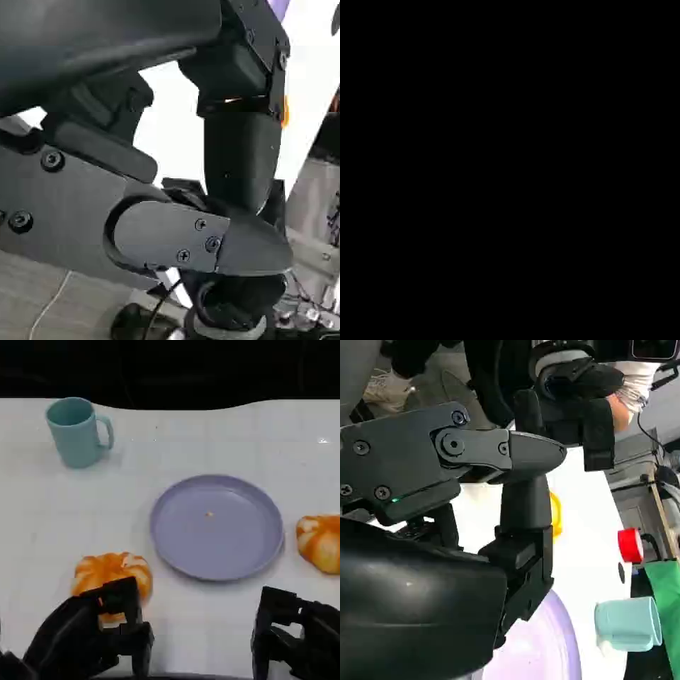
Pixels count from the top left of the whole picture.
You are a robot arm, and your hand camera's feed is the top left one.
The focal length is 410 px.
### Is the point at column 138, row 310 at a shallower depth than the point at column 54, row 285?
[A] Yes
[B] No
B

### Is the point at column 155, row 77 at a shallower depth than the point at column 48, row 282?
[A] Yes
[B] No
A

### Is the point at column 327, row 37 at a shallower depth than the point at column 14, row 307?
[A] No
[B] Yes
B

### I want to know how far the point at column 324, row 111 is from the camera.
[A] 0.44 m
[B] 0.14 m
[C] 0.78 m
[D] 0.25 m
C

